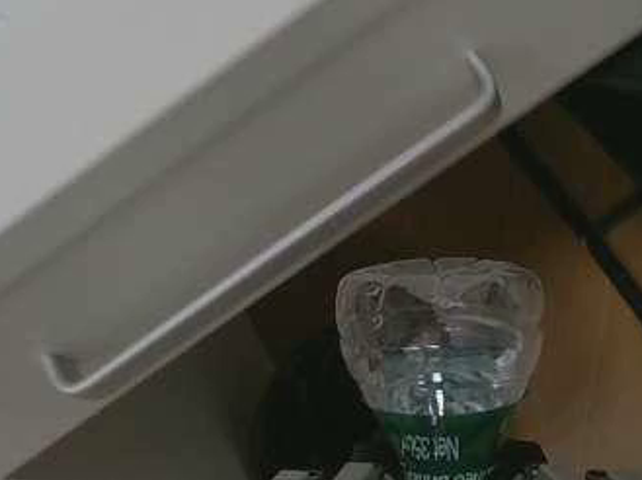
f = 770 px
Prompt: Quick one: depth of the spot at (x=639, y=211)? (in cm)
Response: About 99.1 centimeters.

Prompt: Quick one: depth of the spot at (x=289, y=14)? (in cm)
Response: About 27.7 centimeters.

Prompt: Quick one: depth of the spot at (x=498, y=219)? (in cm)
Response: About 106.4 centimeters.

Prompt: Quick one: depth of the spot at (x=518, y=215)? (in cm)
Response: About 105.6 centimeters.

Prompt: Quick one: depth of the spot at (x=594, y=342)? (in cm)
Response: About 94.6 centimeters.

